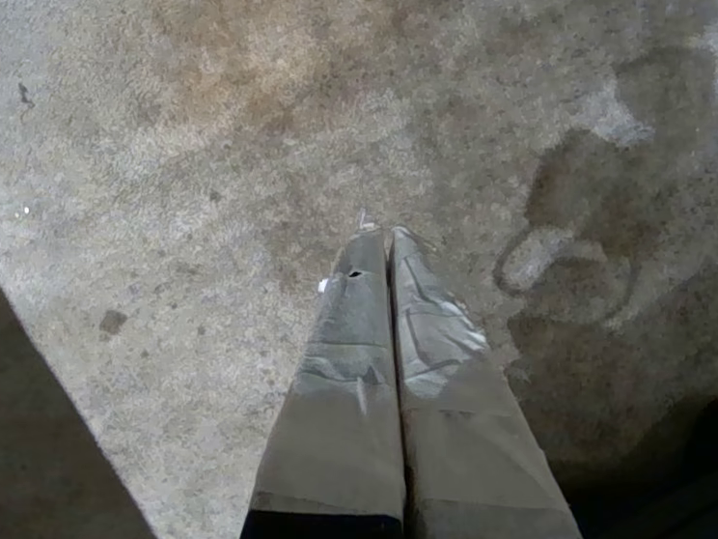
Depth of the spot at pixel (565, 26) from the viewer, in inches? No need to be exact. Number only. 18
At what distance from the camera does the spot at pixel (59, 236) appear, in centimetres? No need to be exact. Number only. 49
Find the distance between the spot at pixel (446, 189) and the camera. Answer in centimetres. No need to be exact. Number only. 49
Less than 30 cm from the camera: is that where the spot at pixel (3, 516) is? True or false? False
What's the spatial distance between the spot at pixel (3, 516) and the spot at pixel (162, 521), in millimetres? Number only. 144
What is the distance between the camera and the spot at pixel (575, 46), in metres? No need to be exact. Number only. 0.47
